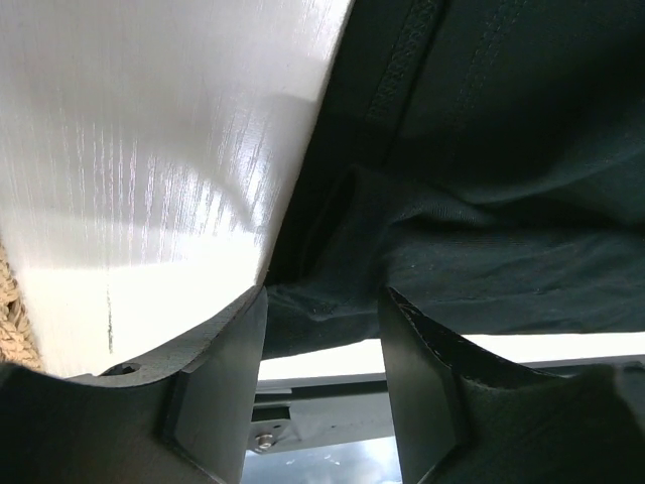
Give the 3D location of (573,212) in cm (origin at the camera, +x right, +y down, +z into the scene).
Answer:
(10.8, -1.6, 17.0)

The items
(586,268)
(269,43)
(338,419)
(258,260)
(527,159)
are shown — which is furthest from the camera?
(338,419)

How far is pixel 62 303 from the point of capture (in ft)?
0.52

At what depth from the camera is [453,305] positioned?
216 mm

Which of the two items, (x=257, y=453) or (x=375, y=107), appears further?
(x=257, y=453)

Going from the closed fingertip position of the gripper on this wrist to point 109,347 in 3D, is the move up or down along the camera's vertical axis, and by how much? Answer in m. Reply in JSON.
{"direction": "down", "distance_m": 0.031}

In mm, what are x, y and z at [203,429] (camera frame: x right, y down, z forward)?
(-23, 34, 74)

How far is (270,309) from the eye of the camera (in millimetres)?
190

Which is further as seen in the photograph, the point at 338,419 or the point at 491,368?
the point at 338,419

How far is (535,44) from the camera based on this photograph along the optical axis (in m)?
0.11

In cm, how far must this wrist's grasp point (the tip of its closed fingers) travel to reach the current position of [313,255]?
1.8

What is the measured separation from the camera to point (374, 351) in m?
0.26

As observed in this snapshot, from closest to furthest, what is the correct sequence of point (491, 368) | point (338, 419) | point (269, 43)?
point (491, 368)
point (269, 43)
point (338, 419)

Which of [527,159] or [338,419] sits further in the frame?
[338,419]

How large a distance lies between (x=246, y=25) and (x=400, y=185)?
70mm

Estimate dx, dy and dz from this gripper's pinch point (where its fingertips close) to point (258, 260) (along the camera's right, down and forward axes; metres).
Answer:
(-0.026, -0.012, 0.017)

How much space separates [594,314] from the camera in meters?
0.24

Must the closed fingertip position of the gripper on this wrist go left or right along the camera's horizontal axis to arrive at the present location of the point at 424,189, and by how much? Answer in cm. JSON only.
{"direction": "right", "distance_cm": 3.8}

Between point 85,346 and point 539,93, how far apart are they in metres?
0.21

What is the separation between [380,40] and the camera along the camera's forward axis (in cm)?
10.5

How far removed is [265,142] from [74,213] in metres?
0.07

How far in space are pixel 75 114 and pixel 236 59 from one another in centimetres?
4.5

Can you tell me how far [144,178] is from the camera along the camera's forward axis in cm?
12.4

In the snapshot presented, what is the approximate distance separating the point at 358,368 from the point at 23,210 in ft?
0.72

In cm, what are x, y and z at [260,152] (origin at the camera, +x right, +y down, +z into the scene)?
(-2.0, -3.0, 12.6)

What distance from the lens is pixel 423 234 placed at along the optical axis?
0.15m
